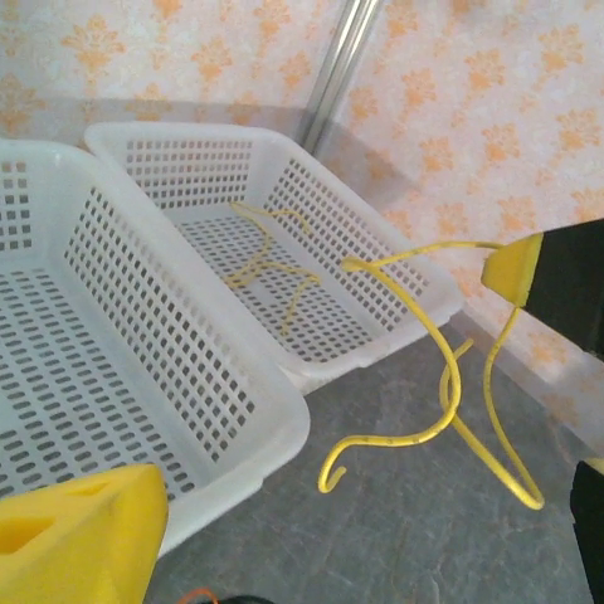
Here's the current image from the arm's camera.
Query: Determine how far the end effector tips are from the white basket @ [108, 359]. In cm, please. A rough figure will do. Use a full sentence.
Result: From the fingertips, the distance to the white basket @ [108, 359] comes to 38 cm.
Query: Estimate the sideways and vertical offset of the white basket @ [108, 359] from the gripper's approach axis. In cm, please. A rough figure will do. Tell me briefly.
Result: Shift 21 cm to the left and 15 cm down.
